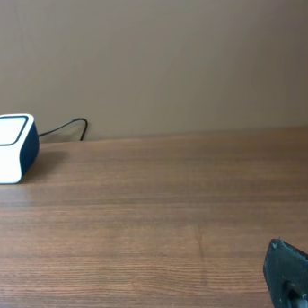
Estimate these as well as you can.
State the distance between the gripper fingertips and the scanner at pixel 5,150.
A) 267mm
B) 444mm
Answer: B)
